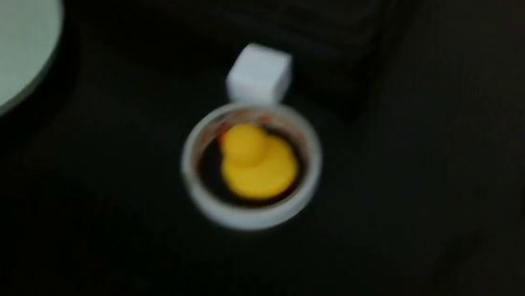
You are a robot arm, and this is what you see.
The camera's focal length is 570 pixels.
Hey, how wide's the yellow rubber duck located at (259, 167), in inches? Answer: 2.0 inches
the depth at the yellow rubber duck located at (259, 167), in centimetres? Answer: 38.0 centimetres
